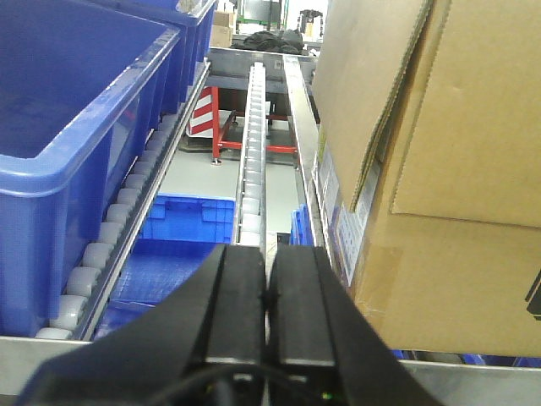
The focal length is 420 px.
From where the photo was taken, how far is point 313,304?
8.8 cm

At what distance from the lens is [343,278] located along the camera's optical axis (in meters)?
0.350

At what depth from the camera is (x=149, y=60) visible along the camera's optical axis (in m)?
0.429

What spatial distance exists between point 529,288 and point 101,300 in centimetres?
35.2

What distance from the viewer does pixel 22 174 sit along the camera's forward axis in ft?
0.749

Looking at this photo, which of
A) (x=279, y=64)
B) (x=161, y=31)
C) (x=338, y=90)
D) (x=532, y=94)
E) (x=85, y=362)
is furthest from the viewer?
(x=279, y=64)

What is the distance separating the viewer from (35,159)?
0.781ft

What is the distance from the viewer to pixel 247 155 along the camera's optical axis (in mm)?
636

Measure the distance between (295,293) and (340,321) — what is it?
1.2cm

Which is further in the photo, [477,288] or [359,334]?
[477,288]

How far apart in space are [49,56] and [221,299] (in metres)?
0.642

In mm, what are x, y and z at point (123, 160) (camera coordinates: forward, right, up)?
(491, -160, 31)

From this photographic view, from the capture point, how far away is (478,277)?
0.294m

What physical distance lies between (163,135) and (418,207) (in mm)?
462

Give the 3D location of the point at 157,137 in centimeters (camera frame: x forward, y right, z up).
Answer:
(62.5, -15.3, 7.4)

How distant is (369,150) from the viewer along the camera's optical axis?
0.891 ft

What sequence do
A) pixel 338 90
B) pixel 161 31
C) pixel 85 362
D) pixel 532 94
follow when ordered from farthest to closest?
pixel 161 31
pixel 338 90
pixel 532 94
pixel 85 362

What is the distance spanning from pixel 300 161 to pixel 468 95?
430mm

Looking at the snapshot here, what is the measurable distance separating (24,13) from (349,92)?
500 mm

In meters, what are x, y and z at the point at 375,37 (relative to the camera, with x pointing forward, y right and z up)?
(0.291, 0.080, 0.104)

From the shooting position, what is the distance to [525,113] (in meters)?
0.225

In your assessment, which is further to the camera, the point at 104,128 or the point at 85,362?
the point at 104,128

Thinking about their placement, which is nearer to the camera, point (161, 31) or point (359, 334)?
point (359, 334)
